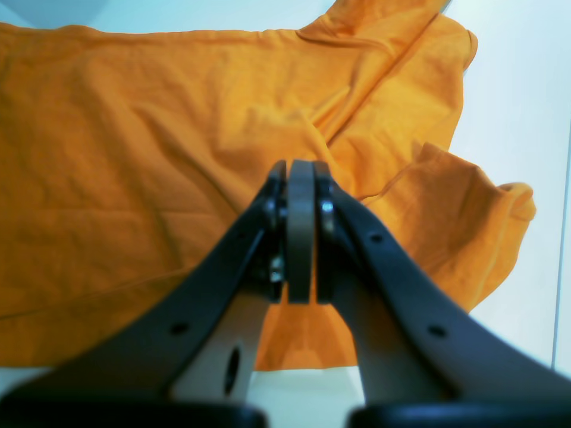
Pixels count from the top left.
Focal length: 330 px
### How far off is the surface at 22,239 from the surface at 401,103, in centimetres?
33.3 cm

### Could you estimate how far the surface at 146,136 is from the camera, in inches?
11.3 in

